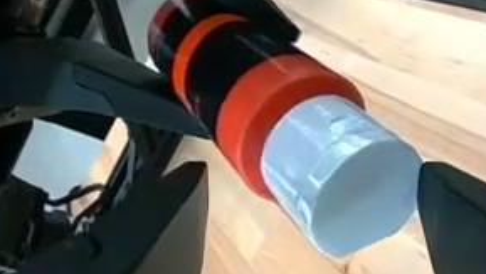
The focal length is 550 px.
width check, the white cap vs 7 cm: is it wider
(yes/no)
=> No.
So how far away from us is the white cap in this picture?
=> 9.3 cm or so.
